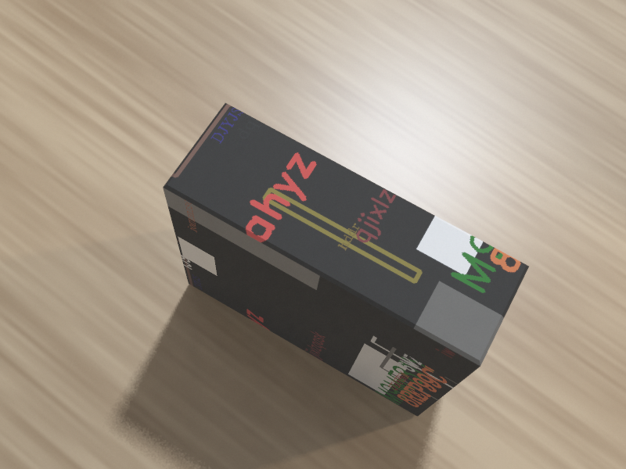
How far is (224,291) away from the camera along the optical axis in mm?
224

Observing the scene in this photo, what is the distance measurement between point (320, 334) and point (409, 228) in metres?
0.049

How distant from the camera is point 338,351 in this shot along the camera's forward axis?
0.701ft

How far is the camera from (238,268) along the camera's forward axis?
0.647 ft

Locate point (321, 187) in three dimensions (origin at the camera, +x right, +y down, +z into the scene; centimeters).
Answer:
(0.2, -1.1, 17.7)

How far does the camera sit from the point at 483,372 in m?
0.236

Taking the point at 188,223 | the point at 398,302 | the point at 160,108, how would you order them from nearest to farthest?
the point at 398,302 < the point at 188,223 < the point at 160,108

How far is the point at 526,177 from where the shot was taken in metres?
0.263

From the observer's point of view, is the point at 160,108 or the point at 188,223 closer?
the point at 188,223

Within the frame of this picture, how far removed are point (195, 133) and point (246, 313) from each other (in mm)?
69

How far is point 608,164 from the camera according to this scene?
0.267 metres

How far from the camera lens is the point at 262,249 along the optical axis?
6.88 inches

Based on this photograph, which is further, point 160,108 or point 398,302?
point 160,108

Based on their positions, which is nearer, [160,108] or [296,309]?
[296,309]

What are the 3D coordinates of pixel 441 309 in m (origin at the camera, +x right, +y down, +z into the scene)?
(0.028, 0.017, 0.167)

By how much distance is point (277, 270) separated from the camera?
0.597 ft

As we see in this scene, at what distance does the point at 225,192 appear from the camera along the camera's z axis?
17.4 cm

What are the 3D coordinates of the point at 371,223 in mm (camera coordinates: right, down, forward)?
(13, -2, 174)

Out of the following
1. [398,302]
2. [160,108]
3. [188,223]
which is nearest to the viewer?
[398,302]

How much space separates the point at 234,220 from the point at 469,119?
0.129 m

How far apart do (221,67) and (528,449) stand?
16.5 cm

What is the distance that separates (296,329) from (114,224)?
0.240 feet

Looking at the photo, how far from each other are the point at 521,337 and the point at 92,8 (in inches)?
7.52
